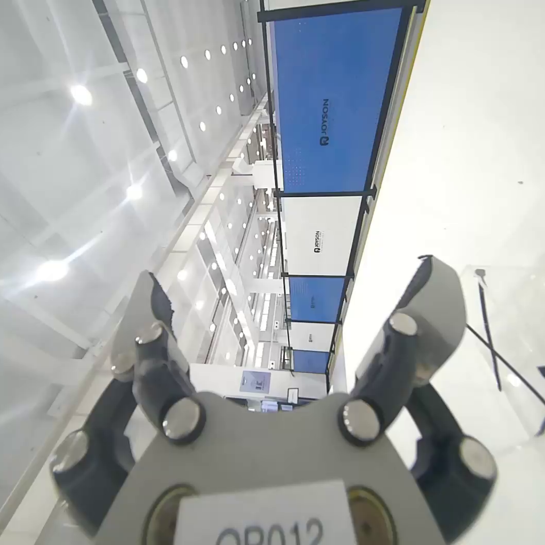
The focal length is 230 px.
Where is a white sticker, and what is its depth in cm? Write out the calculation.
Pixel: (262, 512)
Edge pixels: (178, 512), (350, 512)
Span in pixels = 350 - 178 = 172 px
True span ≈ 3.3 cm
Distance from the camera = focal length × true span / span in pixels = 230 × 3.3 / 172 = 4.4 cm
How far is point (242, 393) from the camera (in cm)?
510.1
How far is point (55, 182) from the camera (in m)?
2.281
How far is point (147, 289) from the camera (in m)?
0.101
